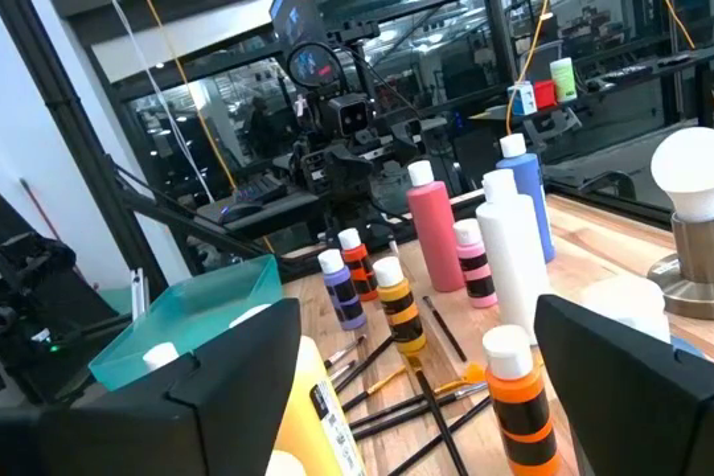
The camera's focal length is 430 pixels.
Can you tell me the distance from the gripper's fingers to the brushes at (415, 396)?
Around 0.295m.
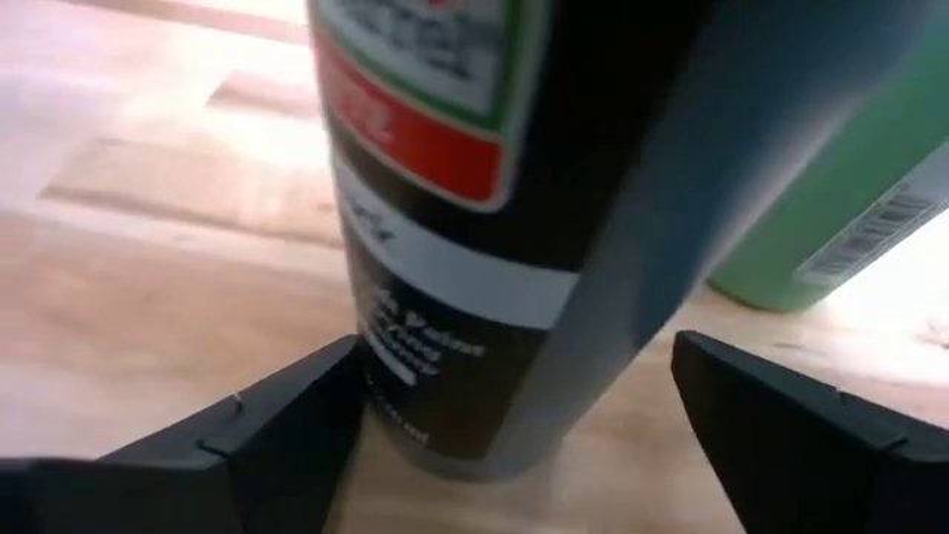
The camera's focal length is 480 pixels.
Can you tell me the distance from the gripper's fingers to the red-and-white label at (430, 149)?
Around 0.073m.
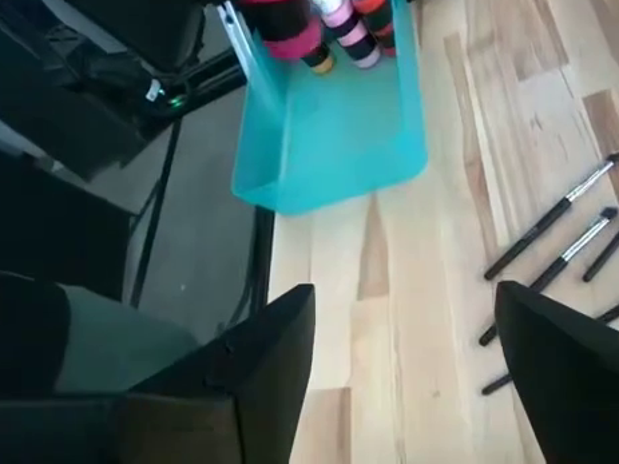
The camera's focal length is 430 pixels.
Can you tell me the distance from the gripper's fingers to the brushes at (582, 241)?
Around 0.234m.
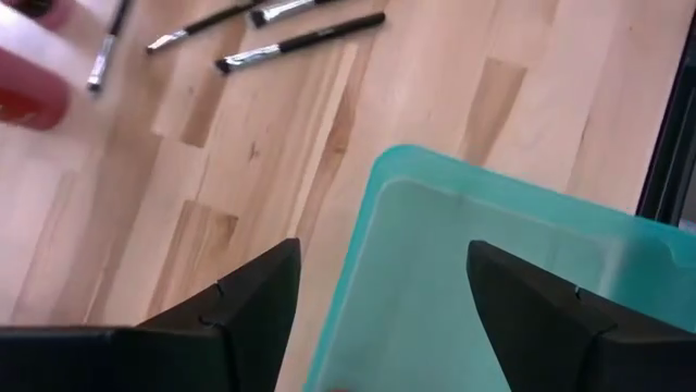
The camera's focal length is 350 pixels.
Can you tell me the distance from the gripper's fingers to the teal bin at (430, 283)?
Around 0.158m.
